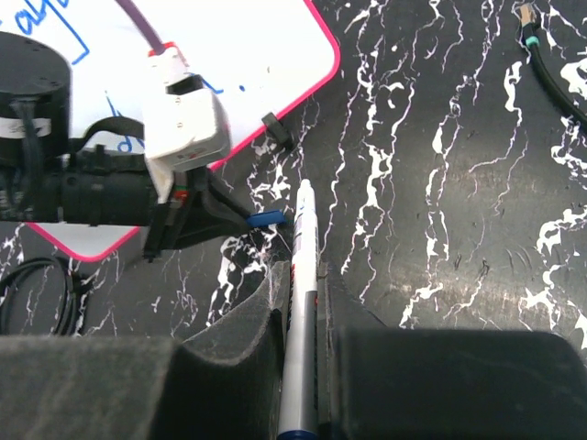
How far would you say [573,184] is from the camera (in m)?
0.300

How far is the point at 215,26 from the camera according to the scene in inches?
14.24

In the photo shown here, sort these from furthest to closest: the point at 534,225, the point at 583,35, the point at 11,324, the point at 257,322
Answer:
1. the point at 11,324
2. the point at 583,35
3. the point at 534,225
4. the point at 257,322

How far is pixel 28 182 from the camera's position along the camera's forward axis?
0.261m

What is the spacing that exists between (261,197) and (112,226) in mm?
158

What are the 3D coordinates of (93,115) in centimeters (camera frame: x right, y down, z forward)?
(-18.2, -9.6, 37.9)

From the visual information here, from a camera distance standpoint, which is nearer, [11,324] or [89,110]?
[89,110]

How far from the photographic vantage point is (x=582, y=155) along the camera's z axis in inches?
11.98

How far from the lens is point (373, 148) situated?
38.0cm

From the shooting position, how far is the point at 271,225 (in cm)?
39.7

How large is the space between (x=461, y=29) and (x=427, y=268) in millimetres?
245

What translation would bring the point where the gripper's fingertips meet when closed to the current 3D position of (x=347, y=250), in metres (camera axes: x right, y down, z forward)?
(0.044, 0.009, 0.209)

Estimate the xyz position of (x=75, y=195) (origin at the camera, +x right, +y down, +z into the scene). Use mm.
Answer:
(-147, -16, 281)

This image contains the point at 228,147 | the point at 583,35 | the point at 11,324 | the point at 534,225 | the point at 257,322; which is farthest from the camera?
the point at 11,324

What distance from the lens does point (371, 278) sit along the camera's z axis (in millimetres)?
341

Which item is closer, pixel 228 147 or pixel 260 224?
pixel 228 147

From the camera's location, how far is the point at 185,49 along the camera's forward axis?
0.366 meters

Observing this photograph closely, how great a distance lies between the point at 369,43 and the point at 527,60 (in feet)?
0.523

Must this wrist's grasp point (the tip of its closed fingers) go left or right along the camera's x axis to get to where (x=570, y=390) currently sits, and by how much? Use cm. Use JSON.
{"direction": "right", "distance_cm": 1.8}

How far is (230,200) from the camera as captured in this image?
37.0 centimetres

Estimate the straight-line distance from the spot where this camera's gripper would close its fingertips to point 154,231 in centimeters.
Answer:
19.5

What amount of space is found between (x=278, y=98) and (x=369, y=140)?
9.9cm

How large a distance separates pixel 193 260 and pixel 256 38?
0.225m

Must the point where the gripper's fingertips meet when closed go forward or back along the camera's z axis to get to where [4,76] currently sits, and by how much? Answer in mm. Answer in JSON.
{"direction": "forward", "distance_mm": 67}

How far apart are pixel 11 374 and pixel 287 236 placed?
0.353 metres

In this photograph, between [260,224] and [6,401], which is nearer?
[6,401]

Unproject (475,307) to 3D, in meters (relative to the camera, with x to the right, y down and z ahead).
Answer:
(0.144, 0.069, 0.301)
